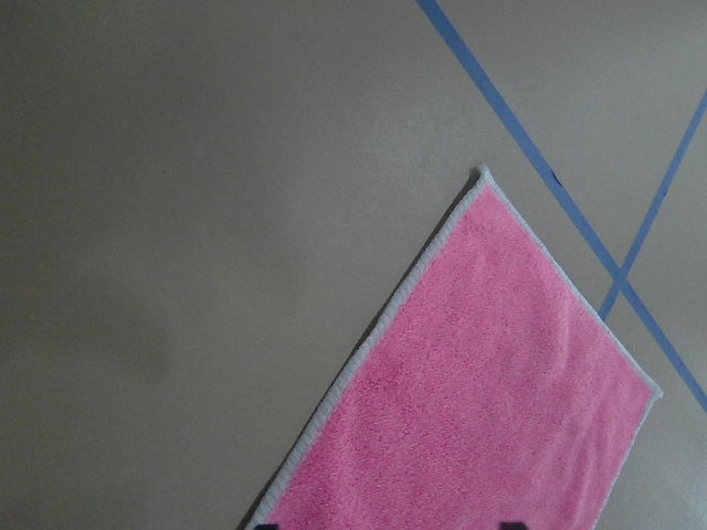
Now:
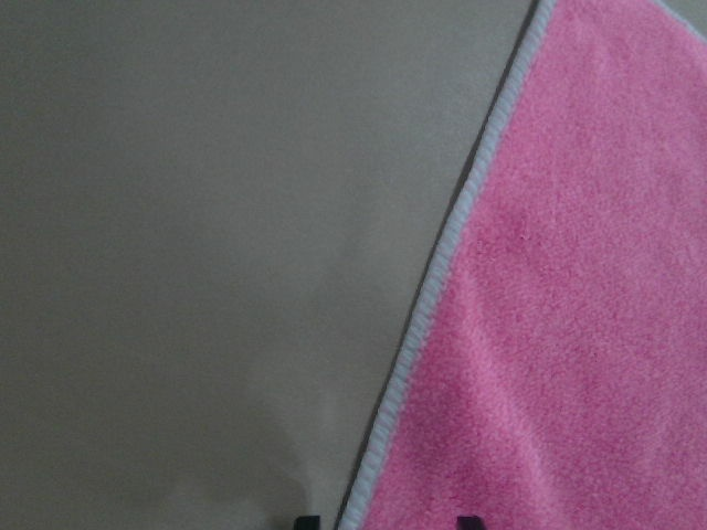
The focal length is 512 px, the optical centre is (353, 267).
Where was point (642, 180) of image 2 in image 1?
[486, 352]
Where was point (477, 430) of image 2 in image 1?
[331, 516]
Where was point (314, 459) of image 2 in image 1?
out of view
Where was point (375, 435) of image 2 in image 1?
[259, 510]
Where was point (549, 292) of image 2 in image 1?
[405, 422]
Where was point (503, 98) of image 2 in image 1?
[407, 281]
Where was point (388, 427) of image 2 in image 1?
[270, 506]
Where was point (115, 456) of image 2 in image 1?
out of view
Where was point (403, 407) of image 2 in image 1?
[284, 494]
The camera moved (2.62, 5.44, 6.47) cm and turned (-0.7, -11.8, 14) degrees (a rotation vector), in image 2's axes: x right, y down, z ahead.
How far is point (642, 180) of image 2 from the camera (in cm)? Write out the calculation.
In image 1: (486, 352)
Lens distortion: small
Corrected for the turn = (486, 352) rotated by (0.7, 11.8, -14) degrees = (623, 301)
Disparity in y = 301 − 180 = 121 px
Pixels from centre = 301 − 267 = 34 px
Depth = (focal length × move down − pixels from centre × move ahead) / disparity = (512 × 5.44 − 34 × 6.47) / 121 = (2785.28 − 219.98) / 121 = 2565.3 / 121 = 21.2 cm
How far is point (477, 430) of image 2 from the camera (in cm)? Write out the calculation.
In image 1: (331, 516)
Lens distortion: small
Corrected for the turn = (331, 516) rotated by (0.7, 11.8, -14) degrees = (498, 499)
Disparity in y = 499 − 430 = 69 px
Pixels from centre = 499 − 267 = 232 px
Depth = (focal length × move down − pixels from centre × move ahead) / disparity = (512 × 5.44 − 232 × 6.47) / 69 = (2785.28 − 1501.04) / 69 = 1284.24 / 69 = 18.6 cm
